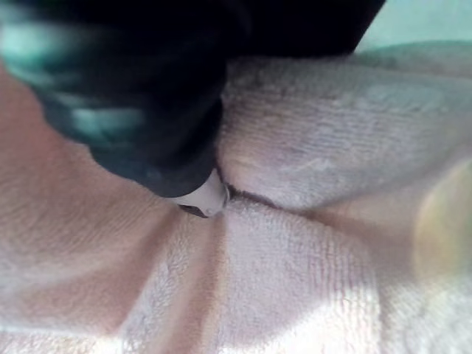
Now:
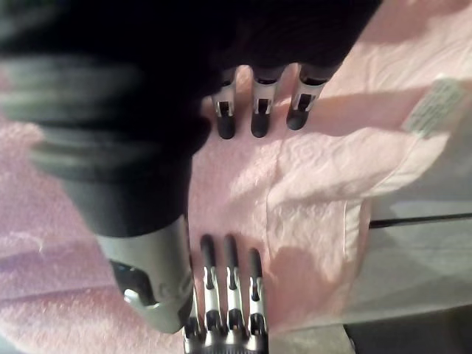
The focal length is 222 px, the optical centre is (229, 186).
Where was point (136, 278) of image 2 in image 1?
on the gripper
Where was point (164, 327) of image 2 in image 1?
moved
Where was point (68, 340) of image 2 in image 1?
out of view
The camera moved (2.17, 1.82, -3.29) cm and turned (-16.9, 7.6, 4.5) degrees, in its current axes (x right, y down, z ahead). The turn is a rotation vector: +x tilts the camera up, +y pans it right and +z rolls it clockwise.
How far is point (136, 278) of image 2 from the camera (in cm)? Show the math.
Same point in image 1: it moves with the camera, so can't triangulate
Estimated depth ≈ 7.2 cm
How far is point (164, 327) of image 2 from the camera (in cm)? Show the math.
Same point in image 1: it moved, so can't triangulate
Estimated depth ≈ 9.2 cm
